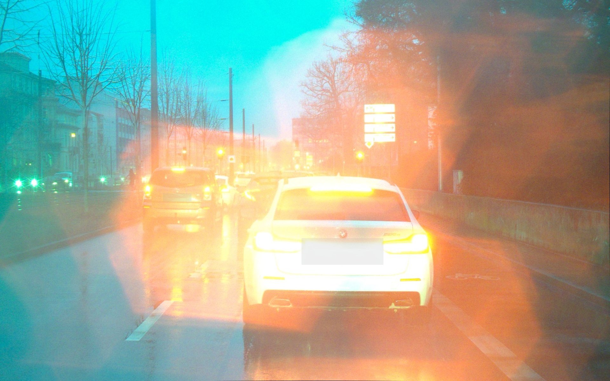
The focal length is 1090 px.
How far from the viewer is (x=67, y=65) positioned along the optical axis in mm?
31254

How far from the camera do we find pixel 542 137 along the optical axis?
83.6 feet

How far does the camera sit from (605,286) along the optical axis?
13.8 metres

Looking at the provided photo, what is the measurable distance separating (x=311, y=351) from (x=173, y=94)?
42.4 m

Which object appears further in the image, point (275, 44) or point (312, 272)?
point (275, 44)

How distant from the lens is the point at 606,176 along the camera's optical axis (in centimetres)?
2105

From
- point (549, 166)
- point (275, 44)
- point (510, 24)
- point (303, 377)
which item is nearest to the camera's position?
point (303, 377)

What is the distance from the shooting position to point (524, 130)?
26.9 meters

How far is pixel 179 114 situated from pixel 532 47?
23.8 meters

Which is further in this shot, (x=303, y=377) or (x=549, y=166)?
(x=549, y=166)

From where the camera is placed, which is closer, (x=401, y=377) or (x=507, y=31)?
(x=401, y=377)

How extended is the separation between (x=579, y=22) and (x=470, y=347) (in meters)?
17.6

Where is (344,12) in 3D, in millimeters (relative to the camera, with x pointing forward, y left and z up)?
(62627, -2411, 9930)

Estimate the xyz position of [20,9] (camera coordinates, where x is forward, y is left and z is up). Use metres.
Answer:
(20.90, 5.43, 3.39)

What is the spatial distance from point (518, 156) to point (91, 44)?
12519mm

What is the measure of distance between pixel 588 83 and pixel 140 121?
21170 millimetres

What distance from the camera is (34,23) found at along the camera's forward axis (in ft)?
68.8

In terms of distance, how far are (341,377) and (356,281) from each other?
0.86m

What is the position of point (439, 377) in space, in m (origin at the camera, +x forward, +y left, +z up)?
(9.64, -1.21, -1.68)

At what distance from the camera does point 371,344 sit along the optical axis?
9680 mm

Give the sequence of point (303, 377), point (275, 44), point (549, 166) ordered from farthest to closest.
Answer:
point (275, 44) → point (549, 166) → point (303, 377)

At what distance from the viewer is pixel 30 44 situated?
20.9 meters

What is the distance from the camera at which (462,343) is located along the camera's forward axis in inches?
382
